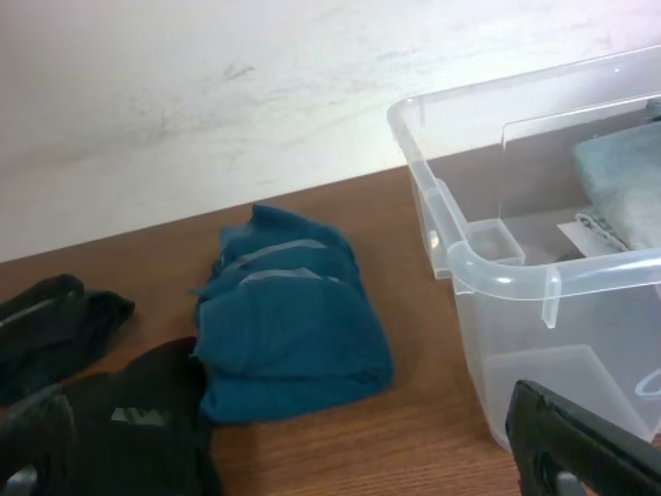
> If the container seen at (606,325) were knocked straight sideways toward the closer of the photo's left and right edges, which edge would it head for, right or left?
right
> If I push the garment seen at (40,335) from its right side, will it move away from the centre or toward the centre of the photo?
away from the centre
